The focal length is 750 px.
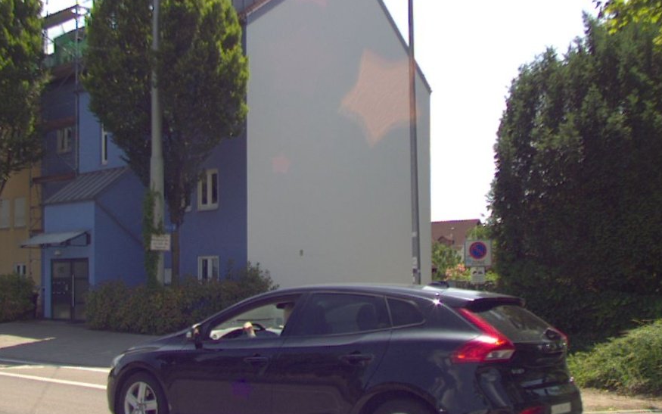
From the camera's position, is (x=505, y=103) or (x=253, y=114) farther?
(x=253, y=114)

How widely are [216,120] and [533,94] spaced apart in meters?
8.05

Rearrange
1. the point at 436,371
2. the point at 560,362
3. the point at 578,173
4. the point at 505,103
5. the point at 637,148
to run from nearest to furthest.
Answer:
the point at 560,362 < the point at 436,371 < the point at 637,148 < the point at 578,173 < the point at 505,103

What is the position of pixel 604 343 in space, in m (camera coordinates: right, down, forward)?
(1.57, 0.78, 4.52)

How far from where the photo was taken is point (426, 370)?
194 inches

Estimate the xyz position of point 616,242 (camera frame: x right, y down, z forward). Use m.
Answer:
(5.34, 0.68, 14.85)

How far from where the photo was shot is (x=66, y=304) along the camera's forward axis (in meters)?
24.0

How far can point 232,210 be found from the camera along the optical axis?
76.5 ft

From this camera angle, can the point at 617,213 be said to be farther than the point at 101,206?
No

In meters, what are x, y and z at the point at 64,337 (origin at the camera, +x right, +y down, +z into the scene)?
(-7.27, 3.44, 19.75)

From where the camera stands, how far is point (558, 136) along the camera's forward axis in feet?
47.9

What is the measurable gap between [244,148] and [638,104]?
11.9 meters

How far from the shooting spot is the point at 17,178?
30713mm

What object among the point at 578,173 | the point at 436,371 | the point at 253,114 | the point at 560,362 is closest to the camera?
the point at 560,362

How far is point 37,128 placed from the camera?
26324mm

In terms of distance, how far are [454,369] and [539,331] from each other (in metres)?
0.57

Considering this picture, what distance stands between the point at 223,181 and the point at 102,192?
13.1ft

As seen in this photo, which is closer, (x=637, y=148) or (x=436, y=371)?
(x=436, y=371)

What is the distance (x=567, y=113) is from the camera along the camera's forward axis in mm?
15464

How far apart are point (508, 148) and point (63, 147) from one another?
18.9m

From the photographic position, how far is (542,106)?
16.1 m

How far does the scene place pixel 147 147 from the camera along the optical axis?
2113 cm

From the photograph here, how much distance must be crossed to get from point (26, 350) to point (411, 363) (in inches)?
580
